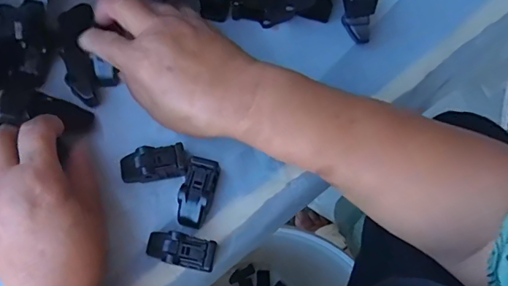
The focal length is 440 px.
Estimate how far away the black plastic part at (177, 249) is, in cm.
31.6
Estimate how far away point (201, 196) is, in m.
0.319
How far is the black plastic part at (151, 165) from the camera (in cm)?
33.1
